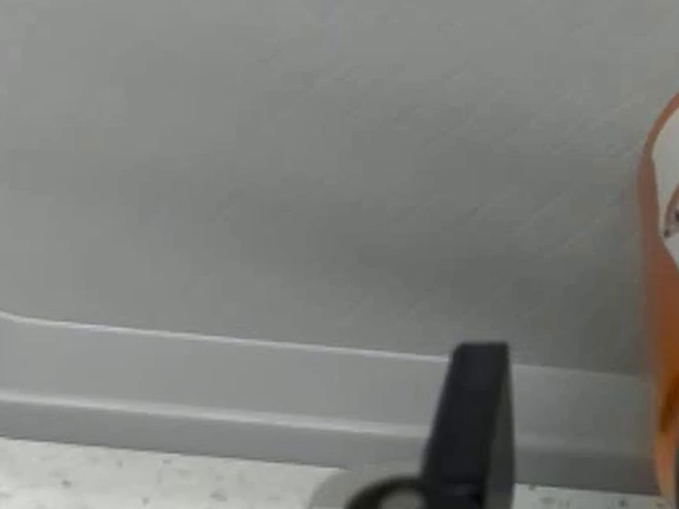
- How big is the depth gap between pixel (117, 448) and the flat grey rectangular tray @ (211, 58), in inches? A rough figure will do. Answer in JSON.
- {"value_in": 2}
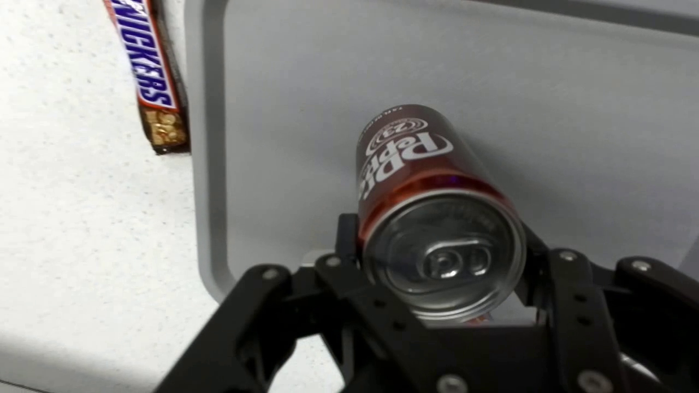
- How big is the depth gap between pixel (47, 301) and pixel (114, 123), in inches? A rough figure will do. Answer in JSON.
- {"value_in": 3}
